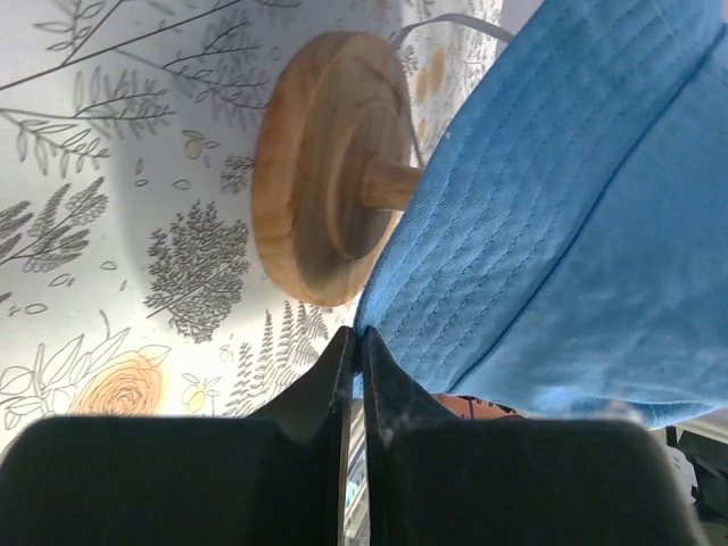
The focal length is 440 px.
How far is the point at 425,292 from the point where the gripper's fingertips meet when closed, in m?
0.05

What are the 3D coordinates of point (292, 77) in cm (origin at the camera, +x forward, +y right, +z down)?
(19.7, -3.3, -9.0)

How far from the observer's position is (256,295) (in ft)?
0.75

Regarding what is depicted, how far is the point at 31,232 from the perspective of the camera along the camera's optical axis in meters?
0.12

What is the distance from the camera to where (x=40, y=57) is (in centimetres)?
11.3

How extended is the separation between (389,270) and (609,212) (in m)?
0.10

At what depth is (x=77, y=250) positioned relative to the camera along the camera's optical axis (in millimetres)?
135

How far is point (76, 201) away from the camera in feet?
0.43

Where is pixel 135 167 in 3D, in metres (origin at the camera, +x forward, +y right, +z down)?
(0.146, -0.077, -0.037)

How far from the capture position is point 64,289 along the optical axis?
13.4 centimetres

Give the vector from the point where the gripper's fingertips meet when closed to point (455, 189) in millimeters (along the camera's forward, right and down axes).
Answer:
(20, 38, -53)

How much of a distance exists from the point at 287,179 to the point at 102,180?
7.6 centimetres

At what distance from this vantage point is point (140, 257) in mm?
156

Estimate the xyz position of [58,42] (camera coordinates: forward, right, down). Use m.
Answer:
(0.116, -0.082, -0.063)

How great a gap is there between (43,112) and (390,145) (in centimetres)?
18.0

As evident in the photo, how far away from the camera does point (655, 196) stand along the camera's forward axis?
0.651 feet

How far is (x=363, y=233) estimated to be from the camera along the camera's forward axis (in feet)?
0.86

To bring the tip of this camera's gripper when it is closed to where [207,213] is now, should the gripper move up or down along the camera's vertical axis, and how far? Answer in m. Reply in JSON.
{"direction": "up", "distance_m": 0.046}

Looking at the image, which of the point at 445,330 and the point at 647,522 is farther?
the point at 445,330

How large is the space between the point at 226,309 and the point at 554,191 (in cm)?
15.6

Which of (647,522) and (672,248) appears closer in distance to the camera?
(647,522)

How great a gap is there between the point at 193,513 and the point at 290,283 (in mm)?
205

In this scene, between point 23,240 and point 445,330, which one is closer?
point 23,240

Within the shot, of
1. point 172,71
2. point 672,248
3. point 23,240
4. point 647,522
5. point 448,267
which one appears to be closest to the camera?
point 647,522

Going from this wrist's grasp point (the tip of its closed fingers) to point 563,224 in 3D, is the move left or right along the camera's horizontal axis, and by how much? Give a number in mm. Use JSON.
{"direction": "right", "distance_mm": 89}

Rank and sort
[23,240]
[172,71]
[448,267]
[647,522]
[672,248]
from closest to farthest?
[647,522] < [23,240] < [172,71] < [448,267] < [672,248]

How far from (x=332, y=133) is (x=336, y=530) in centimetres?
17.7
